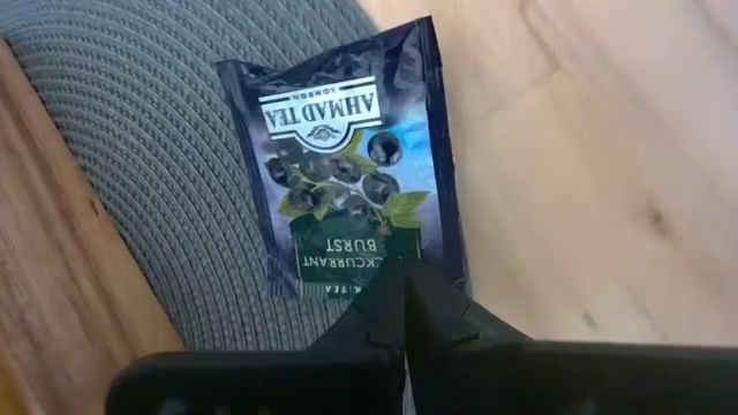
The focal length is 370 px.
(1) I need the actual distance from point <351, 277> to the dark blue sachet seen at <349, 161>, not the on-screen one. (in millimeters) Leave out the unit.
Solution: 36
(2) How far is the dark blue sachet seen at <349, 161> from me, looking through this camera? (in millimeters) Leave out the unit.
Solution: 104
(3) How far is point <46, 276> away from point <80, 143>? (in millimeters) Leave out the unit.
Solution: 60
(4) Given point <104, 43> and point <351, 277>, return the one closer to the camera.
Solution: point <351, 277>
